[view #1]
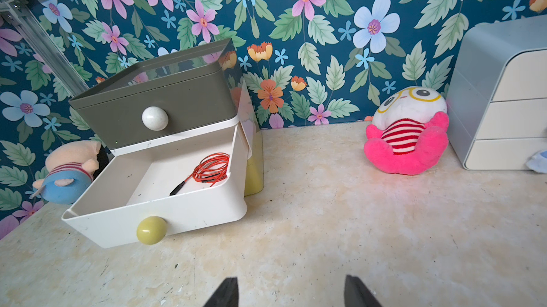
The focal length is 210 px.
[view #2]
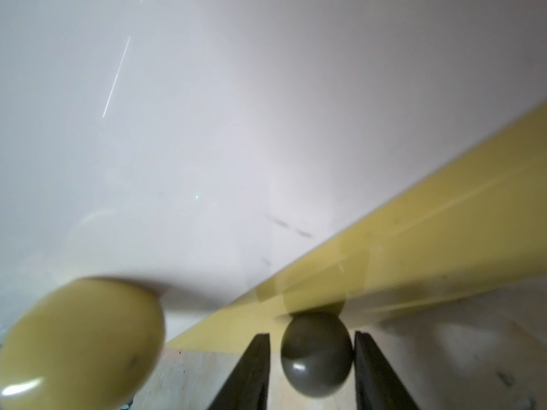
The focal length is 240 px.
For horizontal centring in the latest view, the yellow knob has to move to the right.
